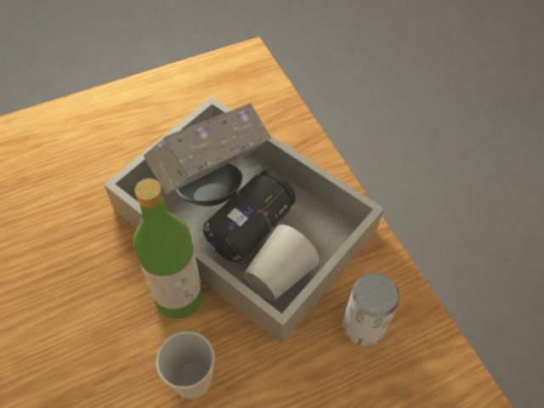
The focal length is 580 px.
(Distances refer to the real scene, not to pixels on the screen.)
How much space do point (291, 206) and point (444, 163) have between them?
4.638 ft

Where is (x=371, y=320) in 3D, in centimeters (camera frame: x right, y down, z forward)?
(13.7, 16.2, 79.7)

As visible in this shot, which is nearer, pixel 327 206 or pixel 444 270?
pixel 327 206

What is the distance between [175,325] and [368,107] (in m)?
1.733

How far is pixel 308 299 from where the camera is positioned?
2.826ft

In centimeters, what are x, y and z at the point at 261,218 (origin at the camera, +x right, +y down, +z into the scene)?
(-1.7, 2.2, 91.8)

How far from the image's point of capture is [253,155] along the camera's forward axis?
1.078 m

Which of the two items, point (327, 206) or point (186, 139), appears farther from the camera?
point (327, 206)

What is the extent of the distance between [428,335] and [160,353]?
0.411 meters

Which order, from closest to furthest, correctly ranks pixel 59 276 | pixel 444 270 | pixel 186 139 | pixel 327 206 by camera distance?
pixel 186 139 → pixel 59 276 → pixel 327 206 → pixel 444 270

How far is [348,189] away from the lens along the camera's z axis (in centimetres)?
95.1

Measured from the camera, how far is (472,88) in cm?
249.5

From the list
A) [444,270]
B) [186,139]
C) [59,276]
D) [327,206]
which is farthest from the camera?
[444,270]

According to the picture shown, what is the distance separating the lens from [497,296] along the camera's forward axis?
1957mm

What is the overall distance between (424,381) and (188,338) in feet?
1.164

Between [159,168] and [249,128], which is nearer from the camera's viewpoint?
[159,168]

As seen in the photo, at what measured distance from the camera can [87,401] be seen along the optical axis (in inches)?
32.69

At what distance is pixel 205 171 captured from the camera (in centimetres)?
89.5

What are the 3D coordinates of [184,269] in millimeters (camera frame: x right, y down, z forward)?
(-119, 89, 786)

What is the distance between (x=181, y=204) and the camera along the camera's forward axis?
3.333ft

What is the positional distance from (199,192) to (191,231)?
0.224 ft

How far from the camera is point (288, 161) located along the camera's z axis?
1.009 metres

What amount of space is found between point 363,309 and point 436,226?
140.5 centimetres
